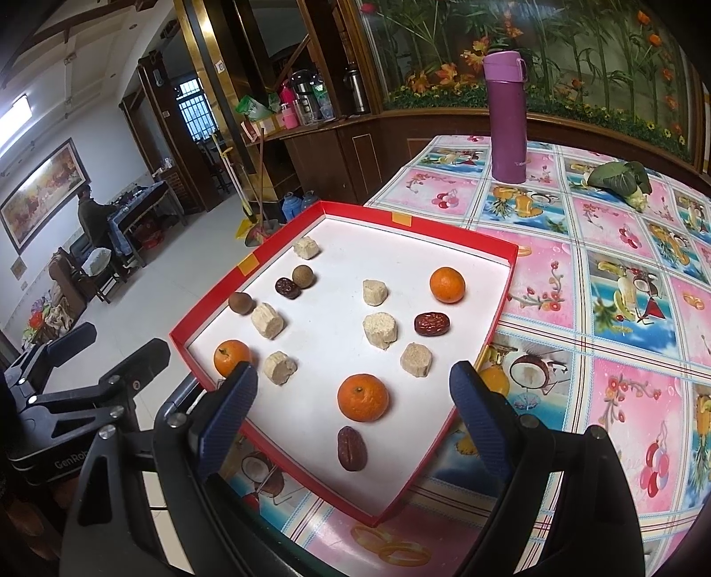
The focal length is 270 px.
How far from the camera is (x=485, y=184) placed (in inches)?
15.05

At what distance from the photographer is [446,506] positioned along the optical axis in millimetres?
122

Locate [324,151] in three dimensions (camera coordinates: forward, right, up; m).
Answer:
(1.397, -0.159, 0.802)

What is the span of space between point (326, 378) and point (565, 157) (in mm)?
579

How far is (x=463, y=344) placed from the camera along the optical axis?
0.200 metres

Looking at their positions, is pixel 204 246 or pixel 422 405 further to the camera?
pixel 204 246

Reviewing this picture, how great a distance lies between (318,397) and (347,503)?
0.273 ft

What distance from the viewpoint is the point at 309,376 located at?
0.685ft

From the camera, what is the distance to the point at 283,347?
0.233 metres

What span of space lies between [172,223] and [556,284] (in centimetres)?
439.9

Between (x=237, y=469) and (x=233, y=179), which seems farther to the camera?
(x=233, y=179)

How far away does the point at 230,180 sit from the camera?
3554 millimetres

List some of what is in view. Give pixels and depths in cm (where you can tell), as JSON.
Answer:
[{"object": "tray", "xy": [485, 351], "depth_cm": 16.4}, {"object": "table", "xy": [622, 400]}, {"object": "leafy vegetable", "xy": [620, 175]}, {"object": "flask", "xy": [508, 118], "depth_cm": 29.7}]

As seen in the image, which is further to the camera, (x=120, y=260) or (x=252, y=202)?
(x=120, y=260)

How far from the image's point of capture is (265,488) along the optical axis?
0.152 meters

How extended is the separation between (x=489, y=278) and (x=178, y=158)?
381.0 centimetres

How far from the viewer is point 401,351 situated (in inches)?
8.19

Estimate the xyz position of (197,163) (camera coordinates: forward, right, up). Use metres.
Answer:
(2.915, -2.057, 1.723)
